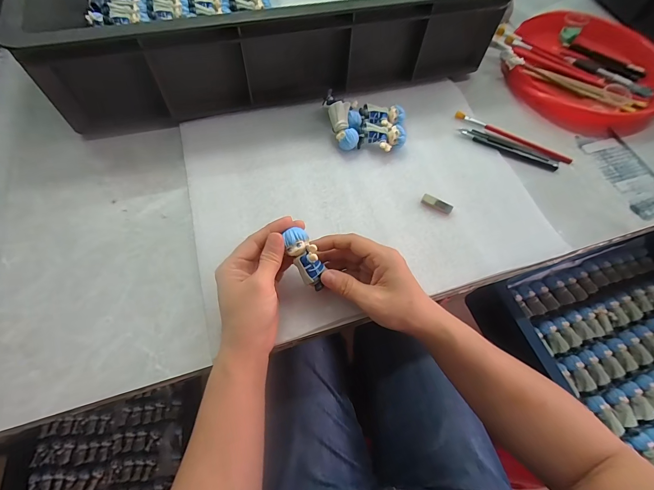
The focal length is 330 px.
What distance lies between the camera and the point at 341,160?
42.5 cm

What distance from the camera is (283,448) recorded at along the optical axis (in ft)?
1.32

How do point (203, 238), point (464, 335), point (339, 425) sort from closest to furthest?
point (464, 335), point (203, 238), point (339, 425)

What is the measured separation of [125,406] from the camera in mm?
891

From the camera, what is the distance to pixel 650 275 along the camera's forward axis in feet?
2.08

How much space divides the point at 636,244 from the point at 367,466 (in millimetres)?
671

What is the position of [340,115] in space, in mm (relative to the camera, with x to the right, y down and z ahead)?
(18, -165, 415)

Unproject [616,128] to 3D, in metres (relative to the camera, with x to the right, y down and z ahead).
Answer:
(0.428, -0.172, 0.481)

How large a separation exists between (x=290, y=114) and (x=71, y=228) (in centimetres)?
30.0

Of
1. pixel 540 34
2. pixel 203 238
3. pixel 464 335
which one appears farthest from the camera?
pixel 540 34

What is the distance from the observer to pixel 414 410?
461mm

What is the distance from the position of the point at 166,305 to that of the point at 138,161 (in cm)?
20.0

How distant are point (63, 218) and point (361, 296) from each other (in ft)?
1.14

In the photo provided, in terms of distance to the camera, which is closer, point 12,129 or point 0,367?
point 0,367

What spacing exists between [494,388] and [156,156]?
455 millimetres

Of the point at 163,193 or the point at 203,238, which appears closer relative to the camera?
the point at 203,238

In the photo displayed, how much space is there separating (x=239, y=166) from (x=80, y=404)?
0.29m

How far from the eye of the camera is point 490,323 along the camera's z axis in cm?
55.2

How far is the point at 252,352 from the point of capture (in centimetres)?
26.9

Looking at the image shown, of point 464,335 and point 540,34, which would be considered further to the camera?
point 540,34

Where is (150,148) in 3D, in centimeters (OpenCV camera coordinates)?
(-22.7, -12.4, 42.0)

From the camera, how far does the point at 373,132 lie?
1.377 feet

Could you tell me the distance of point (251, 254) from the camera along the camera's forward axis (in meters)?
0.29
